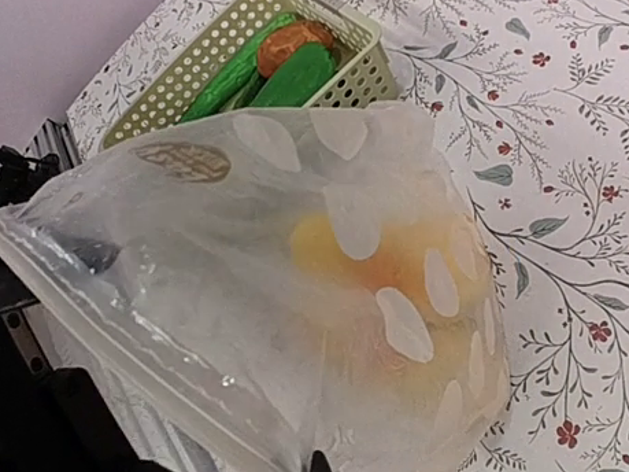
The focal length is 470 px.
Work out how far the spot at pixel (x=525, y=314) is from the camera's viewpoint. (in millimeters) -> 318 mm
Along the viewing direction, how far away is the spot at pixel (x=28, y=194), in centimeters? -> 61.5 cm
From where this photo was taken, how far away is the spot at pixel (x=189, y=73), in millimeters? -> 505 mm
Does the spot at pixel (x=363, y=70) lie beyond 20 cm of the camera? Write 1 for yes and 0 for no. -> 1
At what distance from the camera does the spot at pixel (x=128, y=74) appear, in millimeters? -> 687 mm
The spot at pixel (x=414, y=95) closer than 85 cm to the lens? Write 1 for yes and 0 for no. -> 1
